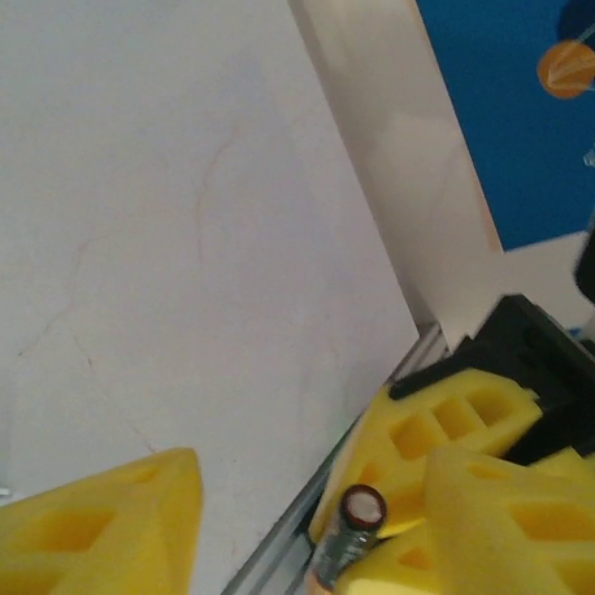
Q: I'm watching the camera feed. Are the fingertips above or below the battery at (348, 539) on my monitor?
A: above
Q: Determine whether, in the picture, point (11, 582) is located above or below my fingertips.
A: below
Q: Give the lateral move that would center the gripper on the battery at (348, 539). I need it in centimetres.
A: 0.7 cm to the right
